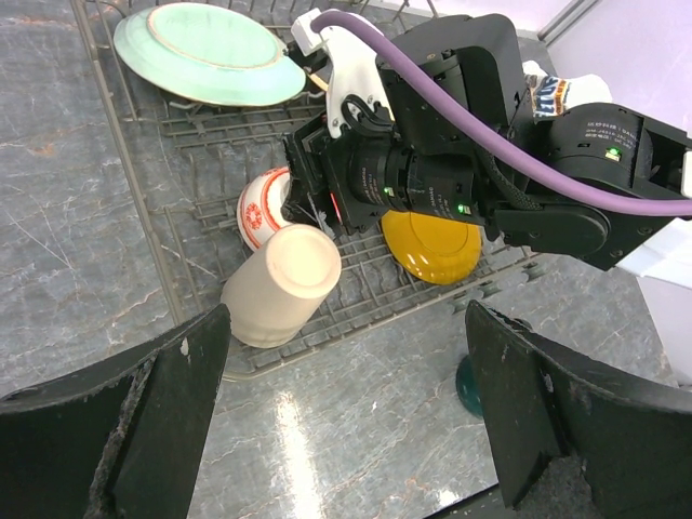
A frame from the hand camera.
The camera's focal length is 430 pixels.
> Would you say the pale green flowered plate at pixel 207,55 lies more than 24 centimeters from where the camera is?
Yep
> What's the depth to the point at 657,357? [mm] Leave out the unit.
696
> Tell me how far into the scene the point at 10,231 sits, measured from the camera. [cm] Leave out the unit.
37.3
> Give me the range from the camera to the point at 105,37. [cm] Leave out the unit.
46.4
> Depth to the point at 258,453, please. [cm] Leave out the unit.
40.2
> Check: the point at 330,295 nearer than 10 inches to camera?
Nope
